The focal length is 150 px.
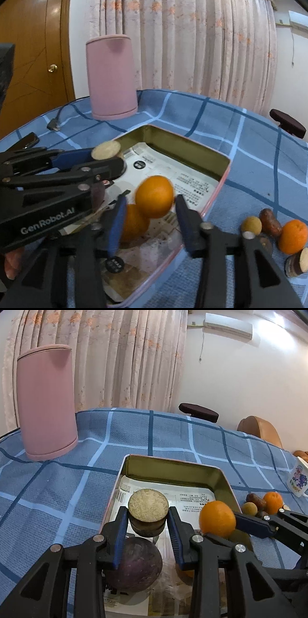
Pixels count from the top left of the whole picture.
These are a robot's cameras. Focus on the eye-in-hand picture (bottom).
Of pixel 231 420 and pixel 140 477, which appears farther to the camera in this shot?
pixel 231 420

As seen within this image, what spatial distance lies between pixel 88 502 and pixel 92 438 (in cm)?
19.4

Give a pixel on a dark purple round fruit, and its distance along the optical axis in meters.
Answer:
(136, 565), 0.081 meters

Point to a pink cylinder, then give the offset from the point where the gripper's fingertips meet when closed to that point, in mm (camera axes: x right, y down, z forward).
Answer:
(46, 404), offset (-180, -153, 63)

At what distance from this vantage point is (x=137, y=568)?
79 millimetres

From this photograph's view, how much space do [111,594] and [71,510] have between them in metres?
0.112

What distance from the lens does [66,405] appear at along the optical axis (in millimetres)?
231

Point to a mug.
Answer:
(302, 479)

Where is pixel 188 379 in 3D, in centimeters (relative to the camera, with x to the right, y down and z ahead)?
(60.1, -147.4, 217.1)

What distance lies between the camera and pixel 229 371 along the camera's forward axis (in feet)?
5.948

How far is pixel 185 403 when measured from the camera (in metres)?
2.159

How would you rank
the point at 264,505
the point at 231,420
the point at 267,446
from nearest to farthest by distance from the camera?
the point at 264,505 → the point at 267,446 → the point at 231,420

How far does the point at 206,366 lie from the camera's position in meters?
1.942

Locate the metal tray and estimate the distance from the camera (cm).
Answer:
(173,467), 21.7 cm

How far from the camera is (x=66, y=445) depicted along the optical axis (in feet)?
0.856

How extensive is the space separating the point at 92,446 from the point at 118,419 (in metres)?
0.096

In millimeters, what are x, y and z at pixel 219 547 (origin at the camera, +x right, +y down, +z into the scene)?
(39, 48, 68)

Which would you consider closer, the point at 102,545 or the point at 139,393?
the point at 102,545

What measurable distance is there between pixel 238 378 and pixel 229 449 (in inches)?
90.74

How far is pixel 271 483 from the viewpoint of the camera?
0.290 meters

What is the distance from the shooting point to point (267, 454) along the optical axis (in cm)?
37.5
